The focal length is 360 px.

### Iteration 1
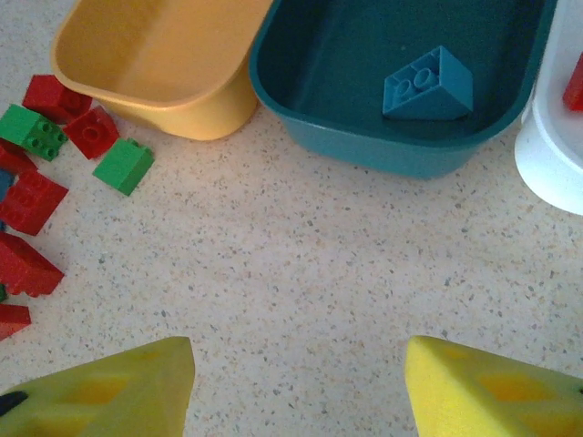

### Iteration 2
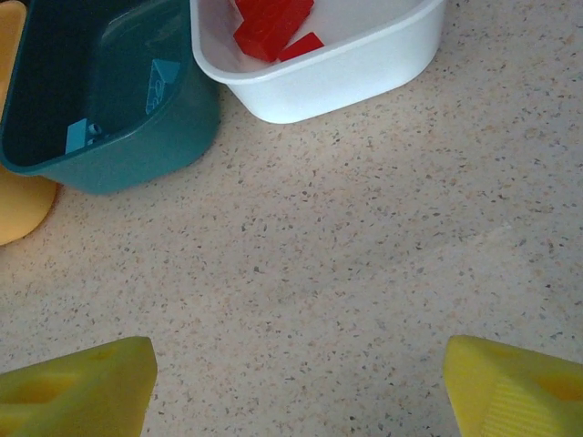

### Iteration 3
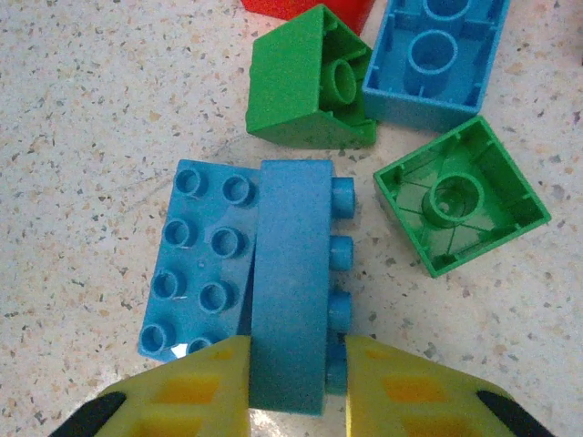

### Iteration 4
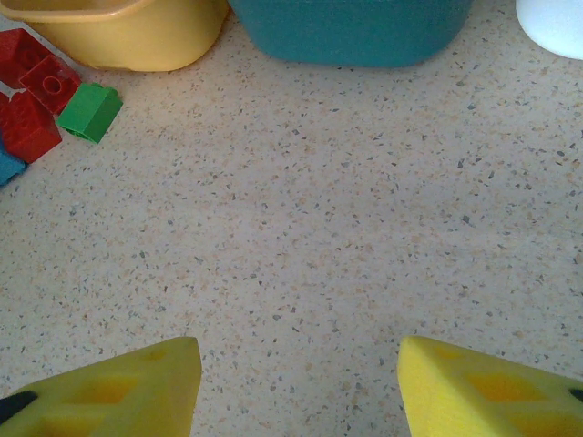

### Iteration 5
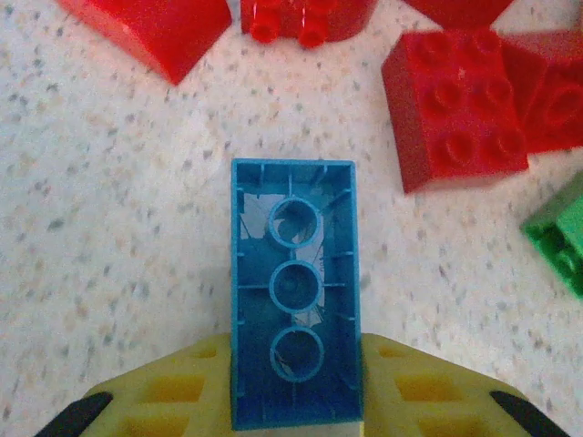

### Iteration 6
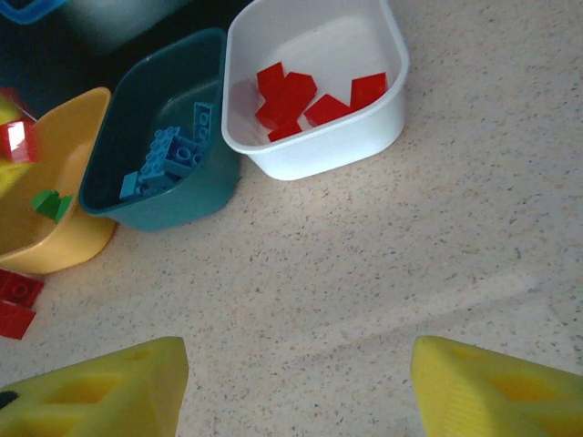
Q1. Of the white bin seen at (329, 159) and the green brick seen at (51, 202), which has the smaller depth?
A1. the white bin

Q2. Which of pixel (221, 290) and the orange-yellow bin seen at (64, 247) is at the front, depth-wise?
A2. pixel (221, 290)

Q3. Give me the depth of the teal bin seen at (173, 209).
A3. 334 millimetres

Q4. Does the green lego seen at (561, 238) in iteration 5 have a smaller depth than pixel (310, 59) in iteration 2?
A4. yes

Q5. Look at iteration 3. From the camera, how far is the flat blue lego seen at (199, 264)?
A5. 109 millimetres

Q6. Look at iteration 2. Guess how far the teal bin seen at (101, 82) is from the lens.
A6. 351 millimetres

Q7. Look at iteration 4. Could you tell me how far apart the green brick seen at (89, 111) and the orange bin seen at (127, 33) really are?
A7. 69 millimetres

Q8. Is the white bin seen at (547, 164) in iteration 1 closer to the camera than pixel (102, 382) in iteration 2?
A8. no

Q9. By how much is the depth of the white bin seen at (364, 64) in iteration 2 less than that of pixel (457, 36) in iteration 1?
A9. 71 millimetres

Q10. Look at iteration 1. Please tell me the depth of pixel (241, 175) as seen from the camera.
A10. 279 millimetres

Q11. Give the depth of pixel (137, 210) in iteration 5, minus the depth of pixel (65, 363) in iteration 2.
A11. 34 millimetres

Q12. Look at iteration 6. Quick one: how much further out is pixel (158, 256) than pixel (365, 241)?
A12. 86 millimetres

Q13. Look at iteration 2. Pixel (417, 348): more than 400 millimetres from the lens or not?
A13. no

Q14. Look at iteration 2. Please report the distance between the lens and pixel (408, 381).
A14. 179 millimetres

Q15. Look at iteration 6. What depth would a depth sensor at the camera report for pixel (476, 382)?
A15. 65 millimetres

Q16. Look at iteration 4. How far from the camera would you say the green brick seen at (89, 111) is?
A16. 258 millimetres

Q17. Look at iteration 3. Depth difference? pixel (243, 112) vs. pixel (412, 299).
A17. 21 millimetres

